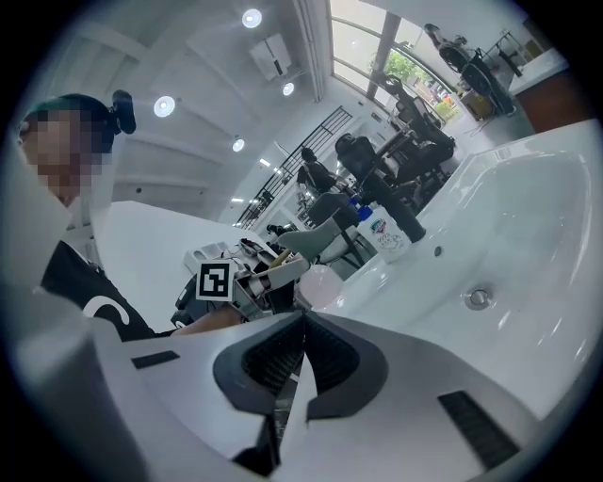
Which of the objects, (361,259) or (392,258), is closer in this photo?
(392,258)

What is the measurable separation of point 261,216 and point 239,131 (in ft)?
12.210

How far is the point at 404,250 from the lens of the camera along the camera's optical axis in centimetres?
27.4

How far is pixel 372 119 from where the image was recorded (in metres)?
4.120

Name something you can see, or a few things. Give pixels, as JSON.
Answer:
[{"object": "pink bottle", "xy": [320, 285]}]

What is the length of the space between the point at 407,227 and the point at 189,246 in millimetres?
3170

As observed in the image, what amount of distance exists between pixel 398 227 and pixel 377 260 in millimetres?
104

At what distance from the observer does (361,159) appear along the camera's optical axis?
1.381 metres

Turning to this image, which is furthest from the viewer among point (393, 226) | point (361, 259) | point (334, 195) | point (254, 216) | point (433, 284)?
point (254, 216)

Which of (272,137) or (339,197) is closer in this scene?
(339,197)

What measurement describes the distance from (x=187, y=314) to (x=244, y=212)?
19.847 ft

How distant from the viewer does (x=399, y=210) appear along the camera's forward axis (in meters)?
0.260

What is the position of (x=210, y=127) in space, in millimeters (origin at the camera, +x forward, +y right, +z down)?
(3800, -3405, -4102)

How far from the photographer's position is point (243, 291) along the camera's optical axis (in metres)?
0.197

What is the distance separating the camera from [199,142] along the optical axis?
12.889 ft

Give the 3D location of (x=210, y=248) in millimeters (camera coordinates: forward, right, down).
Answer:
(2460, -1811, 157)

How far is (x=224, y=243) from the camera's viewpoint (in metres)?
2.871

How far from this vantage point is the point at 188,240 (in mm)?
2372
